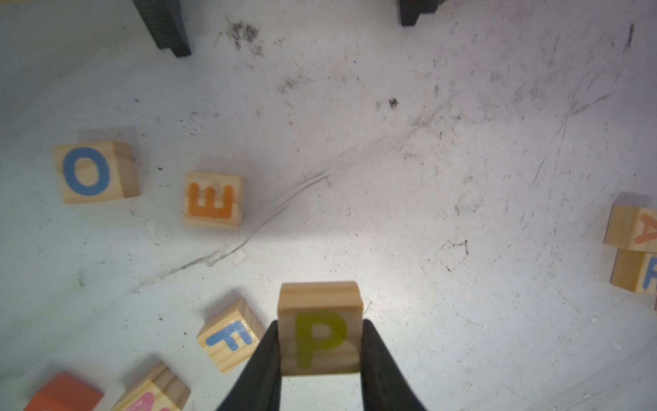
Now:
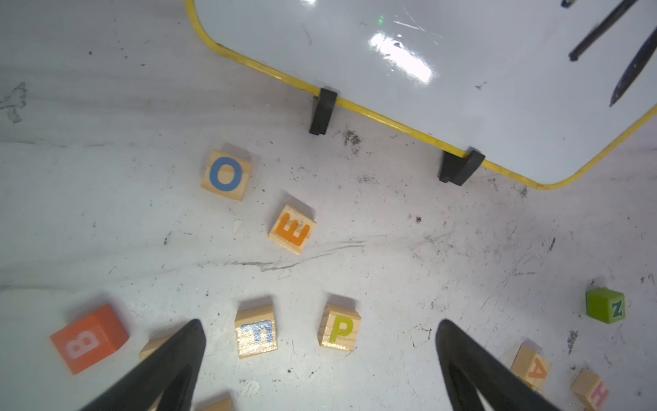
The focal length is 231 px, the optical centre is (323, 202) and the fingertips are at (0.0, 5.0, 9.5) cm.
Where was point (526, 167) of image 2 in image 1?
out of view
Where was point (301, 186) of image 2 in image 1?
[206, 138]
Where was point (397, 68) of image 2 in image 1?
out of view
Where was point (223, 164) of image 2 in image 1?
[75, 160]
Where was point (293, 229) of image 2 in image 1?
[211, 200]
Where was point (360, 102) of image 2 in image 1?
out of view
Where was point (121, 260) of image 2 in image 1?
[48, 323]
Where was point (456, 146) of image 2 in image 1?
out of view
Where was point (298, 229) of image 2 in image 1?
[218, 197]
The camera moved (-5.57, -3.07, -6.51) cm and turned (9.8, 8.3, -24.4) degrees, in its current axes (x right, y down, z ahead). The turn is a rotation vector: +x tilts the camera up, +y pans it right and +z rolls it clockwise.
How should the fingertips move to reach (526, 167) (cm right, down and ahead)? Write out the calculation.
Match in image 1: out of view, so can't triangulate
Estimated depth ~ 21.1 cm
Right of the camera ~ 18.6 cm
Down from the camera ~ -3.0 cm
From the fingertips = (right, down, depth) - fingertips = (18.6, -3.0, 21.1) - (0.0, 5.0, 9.5) = (18.6, -8.0, 11.6) cm
Between the fingers? no
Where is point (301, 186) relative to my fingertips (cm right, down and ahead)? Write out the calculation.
Match in image 1: (206, 138)
Lens distortion: small
Corrected for the turn = (206, 138) rotated by (-9.8, -8.3, 24.4) degrees = (200, 124)
Disparity in x = 200 - 301 = -101 px
Pixels from centre = 200 - 323 = -123 px
Depth = (focal length * move right - pixels from centre * move ahead) / disparity = (231 * (-5.57) - (-123) * (-6.51)) / (-101) = (-1286.67 - 800.73) / (-101) = -2087.4 / (-101) = 20.7 cm
Right of the camera = (x - centre x) * depth / focal length = (301 - 323) * 20.7 / 231 = -2.0 cm
Down from the camera = (y - centre y) * depth / focal length = (186 - 202) * 20.7 / 231 = -1.4 cm
From the fingertips = (right, down, depth) - fingertips = (-2.0, -1.4, 20.7) - (0.0, 5.0, 9.5) = (-2.0, -6.4, 11.2) cm
Between the fingers? no
